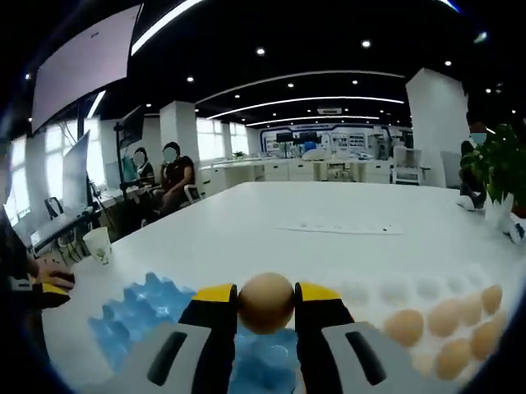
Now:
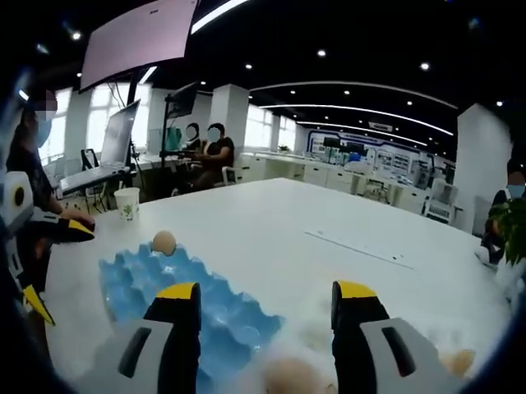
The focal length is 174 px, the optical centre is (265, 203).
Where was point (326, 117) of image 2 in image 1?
[274, 114]
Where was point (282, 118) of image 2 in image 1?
[231, 125]
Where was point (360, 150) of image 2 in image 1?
[314, 138]
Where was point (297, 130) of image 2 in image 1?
[248, 133]
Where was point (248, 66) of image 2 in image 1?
[190, 79]
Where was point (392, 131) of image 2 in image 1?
[342, 113]
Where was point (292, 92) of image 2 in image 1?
[237, 96]
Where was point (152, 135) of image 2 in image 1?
[109, 169]
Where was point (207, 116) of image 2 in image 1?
[158, 138]
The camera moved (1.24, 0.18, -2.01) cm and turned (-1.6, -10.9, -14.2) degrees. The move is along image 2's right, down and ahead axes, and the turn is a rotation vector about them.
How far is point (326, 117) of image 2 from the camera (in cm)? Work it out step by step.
In image 1: (274, 114)
Lens distortion: too large to triangulate
Depth by eye ≈ 537.1 cm
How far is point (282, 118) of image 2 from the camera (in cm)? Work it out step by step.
In image 1: (231, 125)
Lens distortion: too large to triangulate
Depth by eye ≈ 559.7 cm
